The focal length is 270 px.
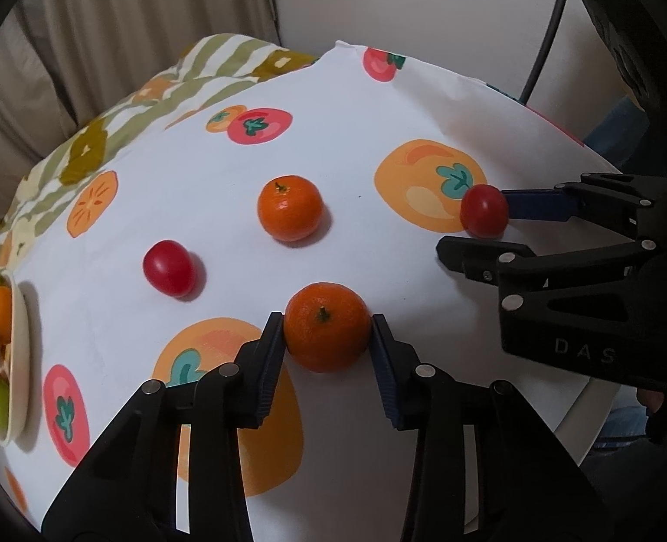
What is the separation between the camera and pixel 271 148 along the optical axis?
191mm

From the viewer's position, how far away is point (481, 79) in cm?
45.8

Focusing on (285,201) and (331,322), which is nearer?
(331,322)

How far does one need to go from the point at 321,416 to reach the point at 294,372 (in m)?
0.025

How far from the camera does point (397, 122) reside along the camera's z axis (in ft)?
0.662

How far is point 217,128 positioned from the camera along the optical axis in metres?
0.210

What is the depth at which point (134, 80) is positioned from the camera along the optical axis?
0.689m

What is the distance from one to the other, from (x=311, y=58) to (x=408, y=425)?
79.3cm

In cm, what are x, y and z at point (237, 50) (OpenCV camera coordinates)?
(-32.3, -74.2, 62.7)

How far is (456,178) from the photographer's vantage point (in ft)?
0.560

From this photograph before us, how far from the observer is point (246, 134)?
202mm

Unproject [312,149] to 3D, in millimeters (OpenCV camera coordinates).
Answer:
(-16, -92, 188)

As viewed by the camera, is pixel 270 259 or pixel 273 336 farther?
pixel 270 259

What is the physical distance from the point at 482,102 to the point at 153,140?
12.48 inches

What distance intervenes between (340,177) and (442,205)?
0.071 m

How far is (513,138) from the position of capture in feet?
0.455

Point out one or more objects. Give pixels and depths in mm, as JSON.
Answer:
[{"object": "white fruit-print cloth", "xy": [365, 442], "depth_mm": 105}, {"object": "mandarin", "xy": [327, 327], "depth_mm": 99}]

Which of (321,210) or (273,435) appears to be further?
(321,210)
